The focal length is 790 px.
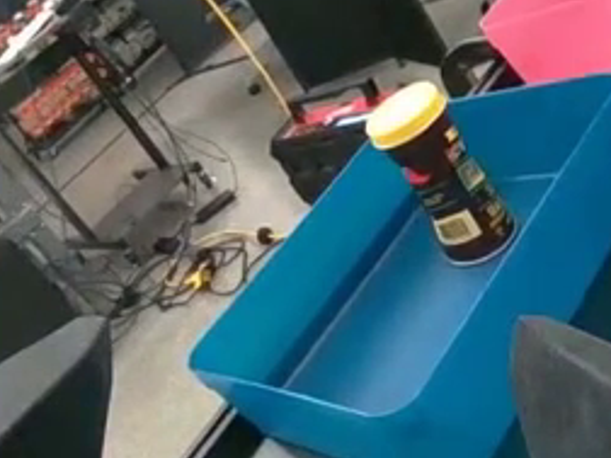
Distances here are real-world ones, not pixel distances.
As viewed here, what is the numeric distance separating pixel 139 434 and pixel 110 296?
37.93 inches

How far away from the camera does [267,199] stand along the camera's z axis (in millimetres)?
3175

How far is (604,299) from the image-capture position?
0.42m

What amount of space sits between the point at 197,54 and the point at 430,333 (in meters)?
4.97

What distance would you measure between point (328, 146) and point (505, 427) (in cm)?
190.8

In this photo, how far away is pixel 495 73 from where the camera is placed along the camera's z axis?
0.67 metres

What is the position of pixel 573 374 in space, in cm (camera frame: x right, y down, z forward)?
(3.0, 1.7, 9.3)

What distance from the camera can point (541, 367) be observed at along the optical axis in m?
0.10

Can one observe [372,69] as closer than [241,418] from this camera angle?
No

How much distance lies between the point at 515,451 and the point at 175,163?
11.680 feet

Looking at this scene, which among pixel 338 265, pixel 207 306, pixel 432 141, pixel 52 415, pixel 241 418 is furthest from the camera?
pixel 207 306

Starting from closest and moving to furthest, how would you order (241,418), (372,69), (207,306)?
(241,418)
(207,306)
(372,69)

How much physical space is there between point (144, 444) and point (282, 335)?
1.89m

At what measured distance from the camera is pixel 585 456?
0.09 meters

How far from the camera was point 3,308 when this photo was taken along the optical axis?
102.20 inches

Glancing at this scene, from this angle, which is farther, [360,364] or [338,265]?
[338,265]

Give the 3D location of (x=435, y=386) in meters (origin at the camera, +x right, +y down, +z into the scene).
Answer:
(0.055, 0.068, 0.349)

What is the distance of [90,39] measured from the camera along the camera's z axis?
11.155ft

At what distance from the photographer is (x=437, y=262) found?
0.53 metres

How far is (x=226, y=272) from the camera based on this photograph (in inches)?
113.37

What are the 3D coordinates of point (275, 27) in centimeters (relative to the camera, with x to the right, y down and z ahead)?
(-14.5, -92.0, 357.5)

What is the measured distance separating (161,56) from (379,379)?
18.059ft

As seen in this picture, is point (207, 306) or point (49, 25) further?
point (49, 25)
